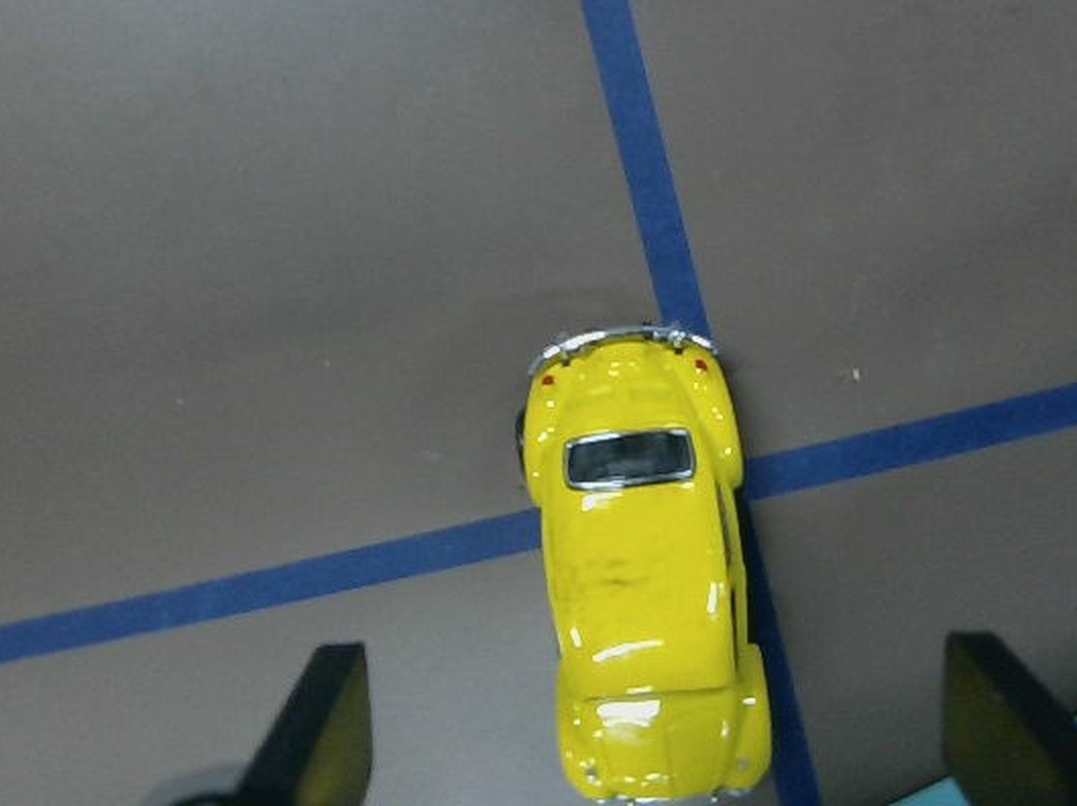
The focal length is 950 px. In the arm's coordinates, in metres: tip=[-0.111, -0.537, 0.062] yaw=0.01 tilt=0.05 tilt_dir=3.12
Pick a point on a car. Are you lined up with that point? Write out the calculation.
Car: at (628, 434)
Where the gripper would land: (648, 595)
Error right in the picture ≈ -0.004 m
Error up in the picture ≈ 0.030 m
Picture right, in the arm's axes = (cos(yaw), sin(yaw)) = (cos(0.01), sin(0.01)) = (1.000, 0.010)
Picture up, in the arm's axes = (-sin(yaw), cos(yaw)) = (-0.010, 1.000)
Move = error right × picture right + error up × picture up = -0.004 × (1.000, 0.010) + 0.030 × (-0.010, 1.000) = (-0.004, 0.030) m
Target = tip + move = (-0.111, -0.537) + (-0.004, 0.030) = (-0.115, -0.507) m
Distance to move = √((-0.004)² + 0.030²) = 0.030 m
Lined up (within 0.02 m)? 0.030 ≥ 0.02, so no
